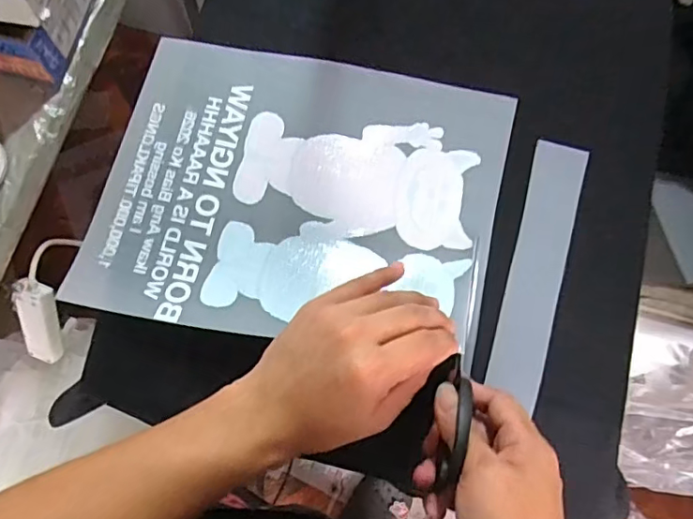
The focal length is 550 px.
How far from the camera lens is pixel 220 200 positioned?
43.0 cm

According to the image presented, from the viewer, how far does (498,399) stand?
0.361 meters

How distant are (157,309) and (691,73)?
56.7 cm

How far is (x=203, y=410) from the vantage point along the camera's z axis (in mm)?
321

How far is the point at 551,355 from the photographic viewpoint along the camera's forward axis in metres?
0.414

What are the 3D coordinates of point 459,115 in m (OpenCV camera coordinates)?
(0.094, -0.119, 0.457)

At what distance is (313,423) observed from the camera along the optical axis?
30.9 centimetres

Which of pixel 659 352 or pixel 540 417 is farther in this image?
pixel 659 352

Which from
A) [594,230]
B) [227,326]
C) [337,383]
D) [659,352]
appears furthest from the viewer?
[659,352]

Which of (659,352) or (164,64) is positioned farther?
(659,352)

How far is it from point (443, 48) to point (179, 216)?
0.281m

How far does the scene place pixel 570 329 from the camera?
41.9 cm

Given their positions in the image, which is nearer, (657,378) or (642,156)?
(642,156)

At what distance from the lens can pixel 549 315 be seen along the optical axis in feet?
1.386

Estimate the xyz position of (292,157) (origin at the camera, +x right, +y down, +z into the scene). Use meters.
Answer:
(-0.045, -0.083, 0.443)

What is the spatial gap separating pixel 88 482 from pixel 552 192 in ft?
1.265

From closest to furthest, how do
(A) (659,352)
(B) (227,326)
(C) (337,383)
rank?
1. (C) (337,383)
2. (B) (227,326)
3. (A) (659,352)

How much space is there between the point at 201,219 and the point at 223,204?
0.021 metres

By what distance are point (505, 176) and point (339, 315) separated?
209mm

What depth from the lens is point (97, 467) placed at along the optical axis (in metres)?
0.289

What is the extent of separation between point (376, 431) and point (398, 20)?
0.361 metres

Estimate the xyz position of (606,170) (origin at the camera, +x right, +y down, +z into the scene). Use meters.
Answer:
(0.210, -0.073, 0.453)

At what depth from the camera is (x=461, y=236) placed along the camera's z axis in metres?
0.431
